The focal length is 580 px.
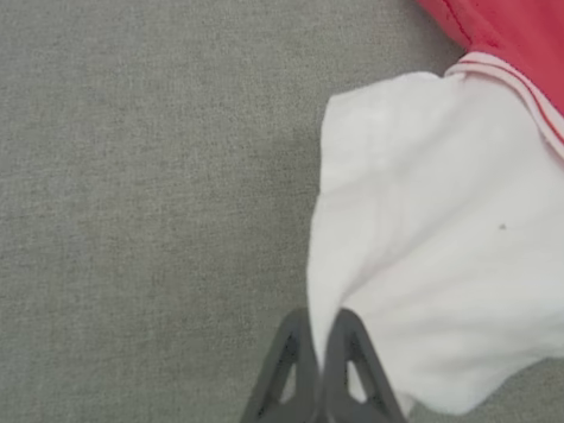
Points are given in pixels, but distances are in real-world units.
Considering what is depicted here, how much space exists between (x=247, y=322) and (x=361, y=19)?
15.6 centimetres

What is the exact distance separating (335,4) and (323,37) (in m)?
0.025

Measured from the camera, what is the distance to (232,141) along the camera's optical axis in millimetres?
242

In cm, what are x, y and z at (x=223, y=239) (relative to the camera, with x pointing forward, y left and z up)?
(21.9, 2.1, -1.0)

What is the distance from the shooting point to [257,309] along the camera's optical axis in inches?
7.99

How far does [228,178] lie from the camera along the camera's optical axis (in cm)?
23.2

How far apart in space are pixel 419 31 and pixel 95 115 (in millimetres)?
149

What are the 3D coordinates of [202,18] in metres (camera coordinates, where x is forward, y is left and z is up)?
(0.284, 0.037, 0.092)

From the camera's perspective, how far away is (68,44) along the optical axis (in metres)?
0.282

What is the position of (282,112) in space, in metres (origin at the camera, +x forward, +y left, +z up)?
(0.248, 0.000, 0.042)

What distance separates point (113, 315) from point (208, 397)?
46 mm

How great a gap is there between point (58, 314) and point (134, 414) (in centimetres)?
4.7

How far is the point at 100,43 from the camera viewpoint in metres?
0.280

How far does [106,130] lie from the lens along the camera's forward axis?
9.91 inches

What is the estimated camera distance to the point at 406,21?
27.2 centimetres

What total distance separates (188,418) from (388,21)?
194 millimetres

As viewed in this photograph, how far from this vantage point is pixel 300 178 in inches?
9.01

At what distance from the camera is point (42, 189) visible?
0.785 ft
